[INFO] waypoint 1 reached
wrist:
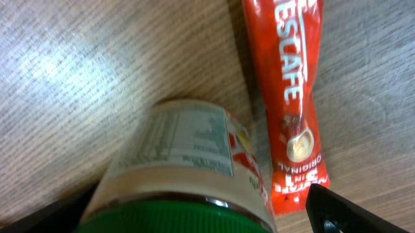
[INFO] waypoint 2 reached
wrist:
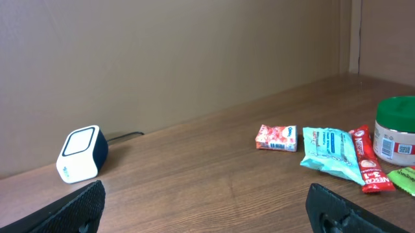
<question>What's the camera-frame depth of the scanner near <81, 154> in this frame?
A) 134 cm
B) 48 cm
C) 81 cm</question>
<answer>B</answer>
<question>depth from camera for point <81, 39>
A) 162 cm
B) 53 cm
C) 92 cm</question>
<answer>B</answer>
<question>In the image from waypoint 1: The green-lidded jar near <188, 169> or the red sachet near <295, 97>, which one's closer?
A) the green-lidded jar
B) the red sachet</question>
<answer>A</answer>
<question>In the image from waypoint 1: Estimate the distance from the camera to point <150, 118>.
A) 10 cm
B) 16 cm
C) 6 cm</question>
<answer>A</answer>
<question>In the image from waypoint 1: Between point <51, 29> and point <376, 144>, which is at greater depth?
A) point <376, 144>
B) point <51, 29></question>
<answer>A</answer>
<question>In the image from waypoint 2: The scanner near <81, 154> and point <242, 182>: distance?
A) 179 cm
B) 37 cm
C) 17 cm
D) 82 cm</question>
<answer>B</answer>
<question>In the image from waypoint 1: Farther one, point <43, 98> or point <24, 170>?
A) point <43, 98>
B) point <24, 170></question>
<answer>B</answer>
